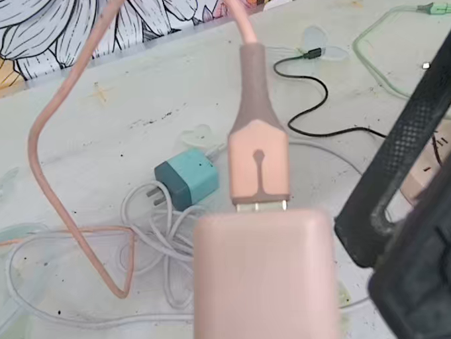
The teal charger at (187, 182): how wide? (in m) The teal charger at (187, 182): about 0.050 m.
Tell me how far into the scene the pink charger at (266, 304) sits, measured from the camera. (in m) It's 0.077 m away.
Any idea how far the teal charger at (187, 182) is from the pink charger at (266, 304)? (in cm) Close to 32.3 cm.
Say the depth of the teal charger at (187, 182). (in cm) 39.1 cm from the camera.
